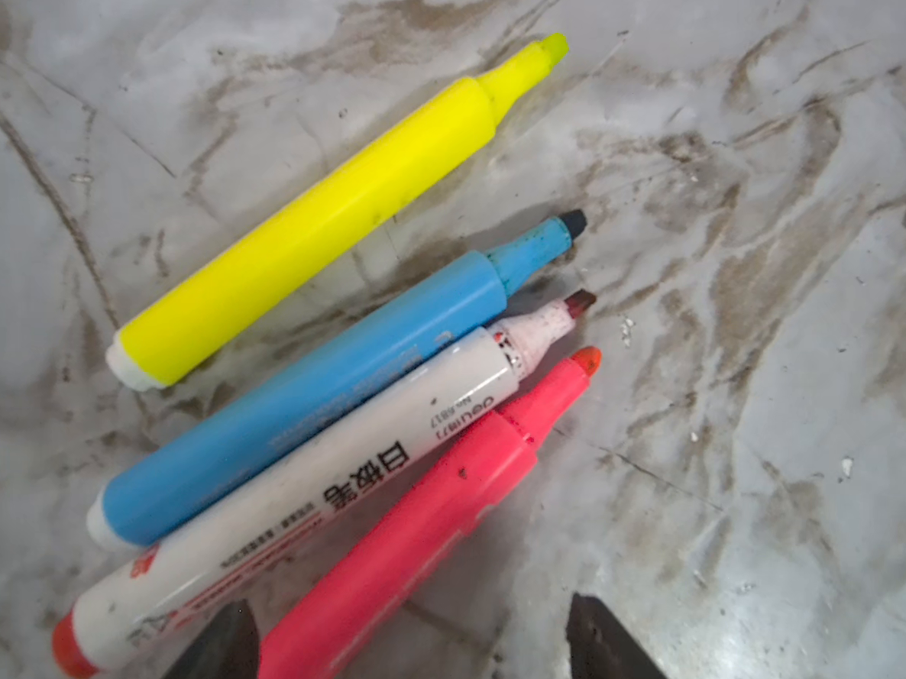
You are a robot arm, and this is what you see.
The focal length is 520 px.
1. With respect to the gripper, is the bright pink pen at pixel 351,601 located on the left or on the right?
The bright pink pen at pixel 351,601? left.
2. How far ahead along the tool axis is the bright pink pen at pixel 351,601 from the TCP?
Still 0.3 in.
